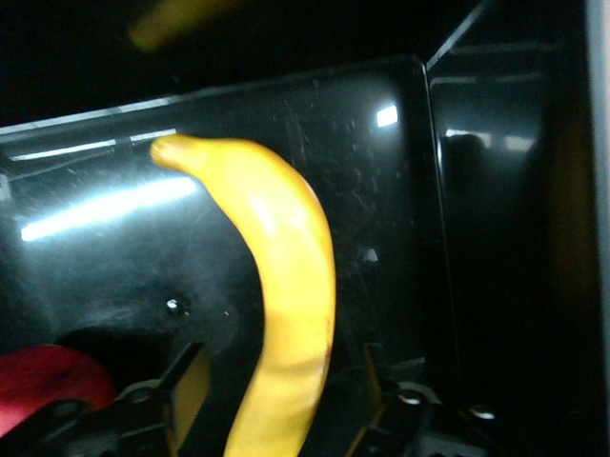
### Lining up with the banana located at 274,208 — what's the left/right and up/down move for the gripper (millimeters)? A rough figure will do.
Shift 4 mm left and 73 mm up.

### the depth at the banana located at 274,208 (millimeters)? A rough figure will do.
151 mm, roughly.

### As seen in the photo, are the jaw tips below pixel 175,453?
No.

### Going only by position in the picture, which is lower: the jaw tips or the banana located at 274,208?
The jaw tips are lower in the picture.

